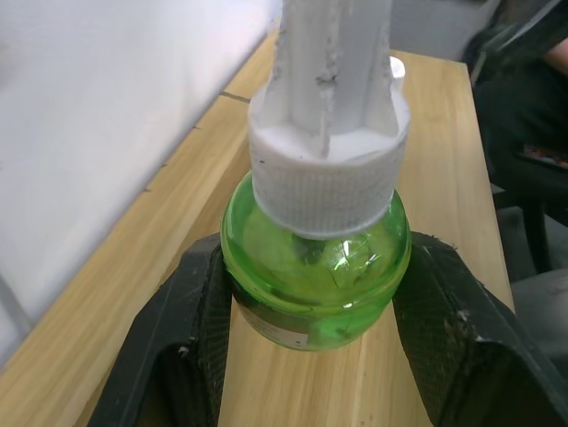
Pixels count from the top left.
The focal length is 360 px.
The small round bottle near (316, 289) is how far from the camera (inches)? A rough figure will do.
About 3 inches.
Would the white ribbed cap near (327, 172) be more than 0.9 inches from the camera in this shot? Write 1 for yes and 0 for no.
1
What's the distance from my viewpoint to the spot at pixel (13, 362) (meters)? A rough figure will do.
About 0.20 meters.
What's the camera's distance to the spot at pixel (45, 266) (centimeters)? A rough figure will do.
About 25 centimeters.
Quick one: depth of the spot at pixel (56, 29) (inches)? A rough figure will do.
About 9 inches.
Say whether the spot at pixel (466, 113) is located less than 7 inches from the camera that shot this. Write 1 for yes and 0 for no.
0
